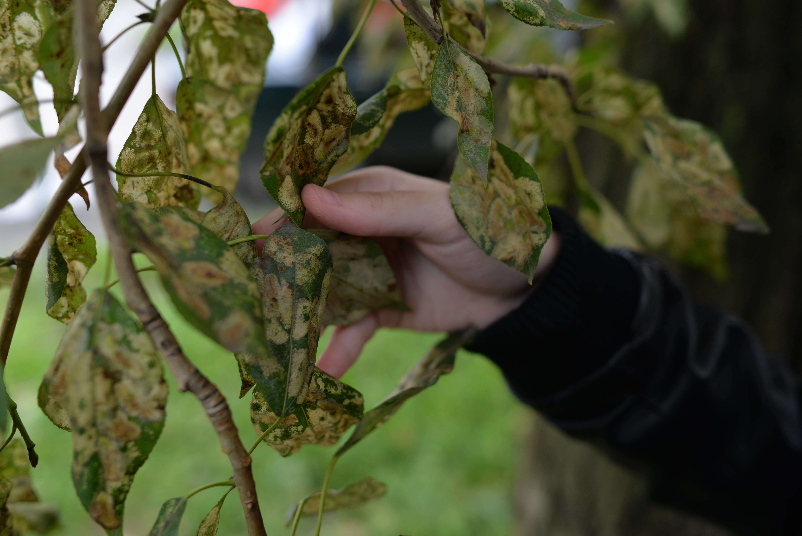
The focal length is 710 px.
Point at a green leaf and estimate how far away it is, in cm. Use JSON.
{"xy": [108, 403], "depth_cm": 28.3}
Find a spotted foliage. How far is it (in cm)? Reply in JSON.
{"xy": [308, 140], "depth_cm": 35.8}
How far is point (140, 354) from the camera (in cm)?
28.5
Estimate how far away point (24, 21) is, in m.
0.345
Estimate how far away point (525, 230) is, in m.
0.374
